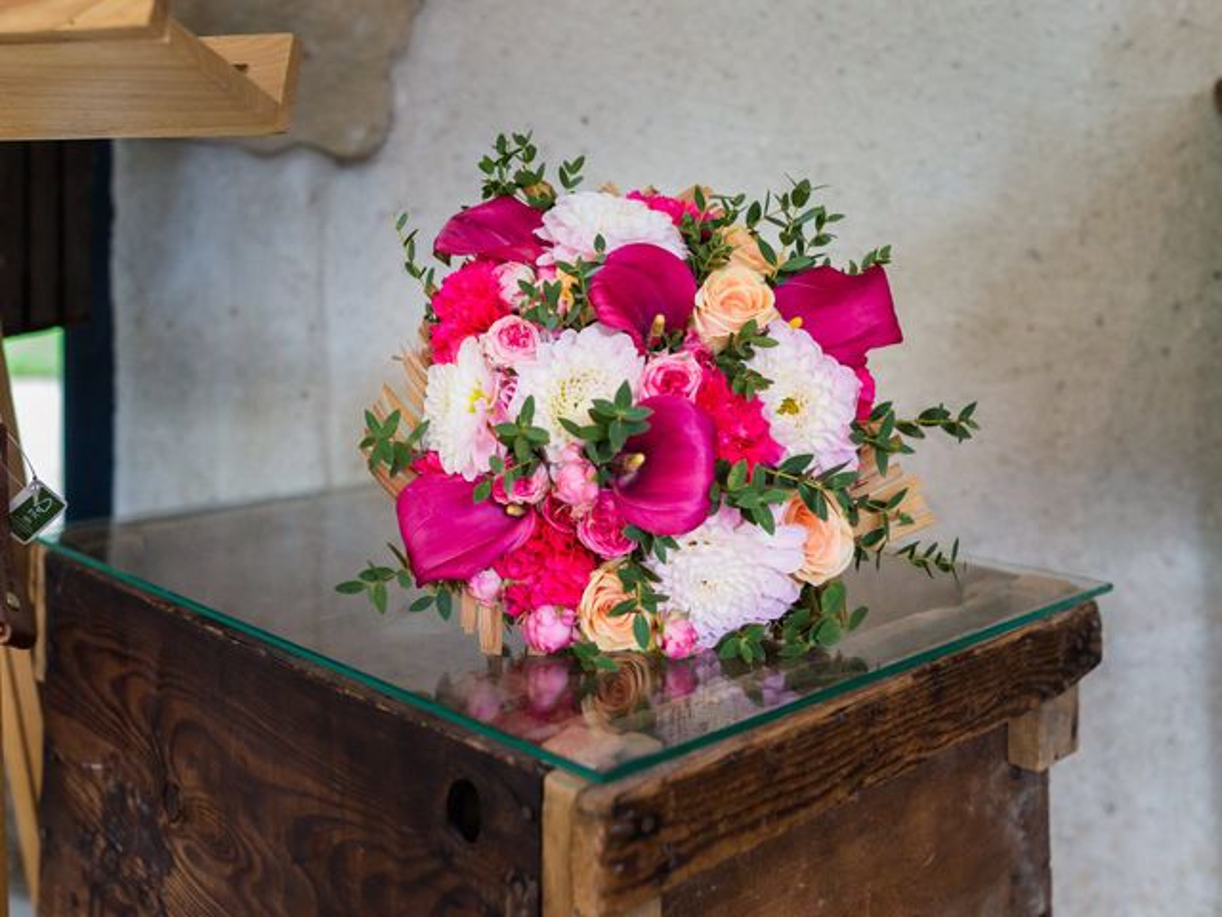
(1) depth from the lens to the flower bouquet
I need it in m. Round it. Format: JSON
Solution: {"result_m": 1.00}
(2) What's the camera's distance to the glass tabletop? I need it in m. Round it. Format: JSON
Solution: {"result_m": 1.03}
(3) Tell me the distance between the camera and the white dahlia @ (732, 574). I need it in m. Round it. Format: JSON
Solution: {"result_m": 1.04}
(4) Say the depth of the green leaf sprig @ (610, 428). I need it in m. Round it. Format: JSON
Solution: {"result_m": 0.99}
